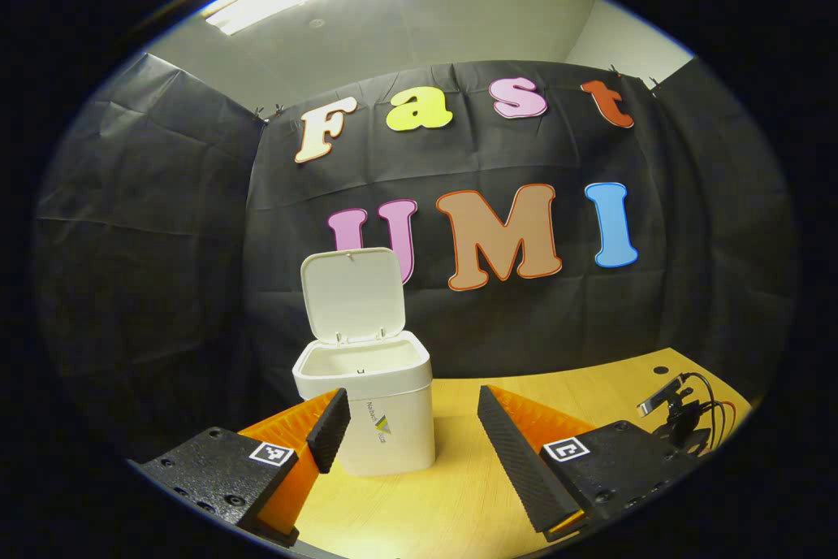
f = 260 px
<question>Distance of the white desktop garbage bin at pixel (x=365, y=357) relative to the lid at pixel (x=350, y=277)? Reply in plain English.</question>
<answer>approx 7.1 inches</answer>
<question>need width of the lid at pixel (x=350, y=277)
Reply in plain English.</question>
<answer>7.3 inches or so.</answer>
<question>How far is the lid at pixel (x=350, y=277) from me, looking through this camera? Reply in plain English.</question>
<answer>Depth: 17.9 inches.</answer>
